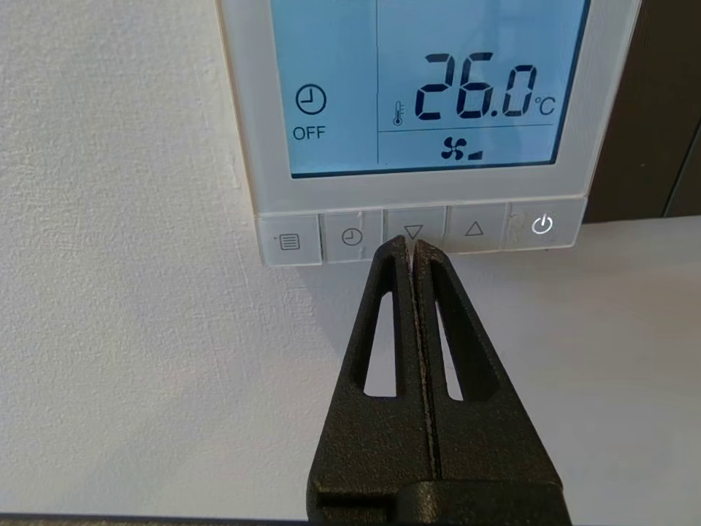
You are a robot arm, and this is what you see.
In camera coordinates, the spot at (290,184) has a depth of 11.1 centimetres.
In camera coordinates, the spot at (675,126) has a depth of 11.7 centimetres.
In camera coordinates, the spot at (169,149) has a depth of 12.1 centimetres.
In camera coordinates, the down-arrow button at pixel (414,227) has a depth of 12.0 centimetres.
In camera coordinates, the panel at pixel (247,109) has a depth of 10.0 centimetres.
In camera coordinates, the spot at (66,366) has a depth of 15.7 centimetres.
